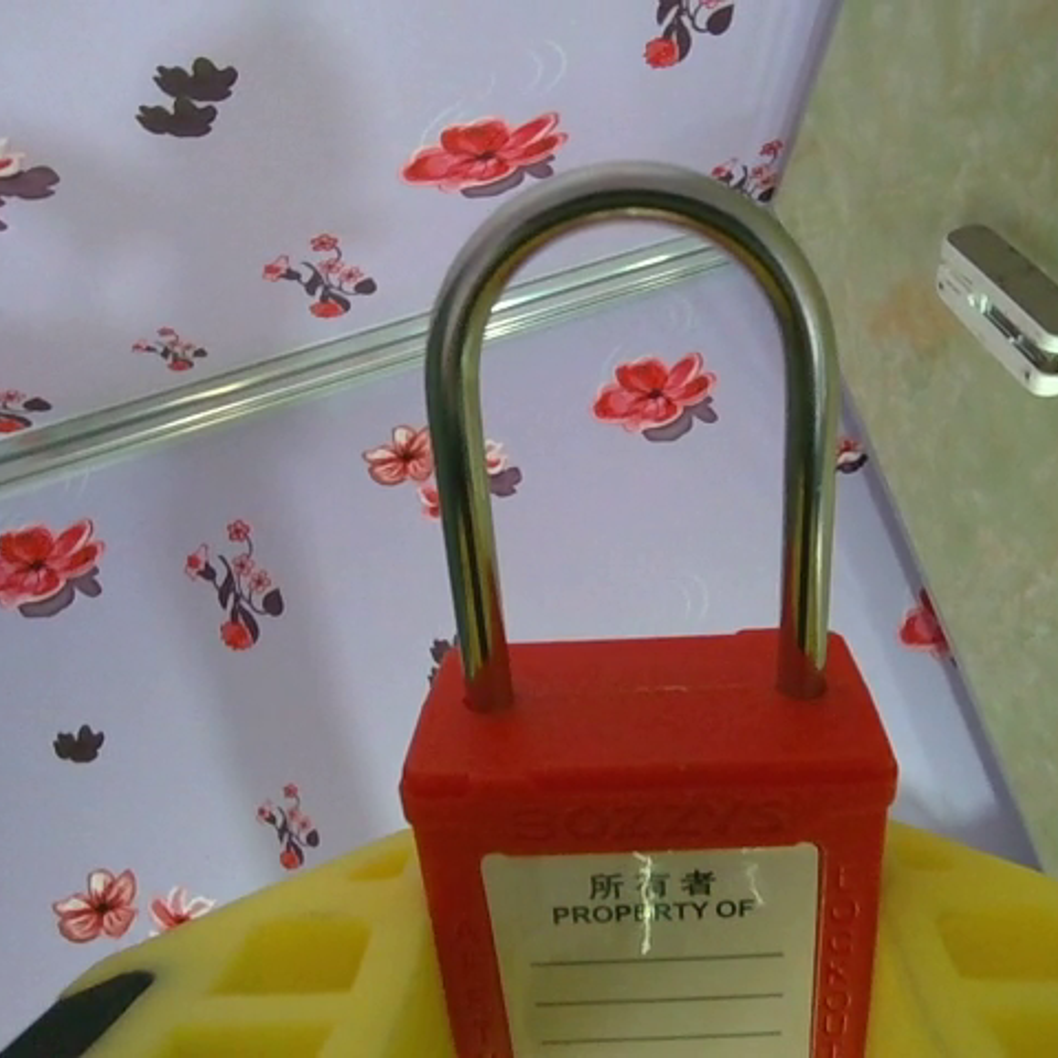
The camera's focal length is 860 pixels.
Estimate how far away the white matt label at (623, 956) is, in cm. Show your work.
Actual size ≈ 2.8 cm
Endpoints: (499, 961), (814, 950)
Size in the image = √((814 − 499)² + (961 − 950)²) = 315 px
Distance from the camera = focal length × actual size / size in the image = 860 × 2.8 / 315 = 7.6 cm
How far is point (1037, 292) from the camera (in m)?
0.418
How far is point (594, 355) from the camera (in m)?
0.826
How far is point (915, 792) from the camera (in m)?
0.756
